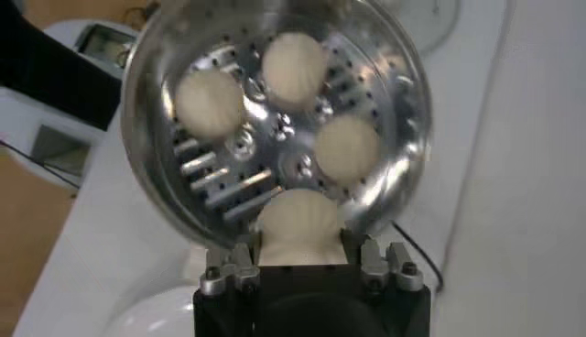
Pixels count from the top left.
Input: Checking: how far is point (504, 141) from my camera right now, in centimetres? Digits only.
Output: 53.0
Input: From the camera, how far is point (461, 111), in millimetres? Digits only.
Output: 526
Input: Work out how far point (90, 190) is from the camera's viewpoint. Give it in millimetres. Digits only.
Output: 463
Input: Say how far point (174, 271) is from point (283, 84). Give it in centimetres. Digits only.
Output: 32.9
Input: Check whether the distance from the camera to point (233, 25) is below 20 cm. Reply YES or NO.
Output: NO
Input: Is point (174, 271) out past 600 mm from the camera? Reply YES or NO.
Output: NO
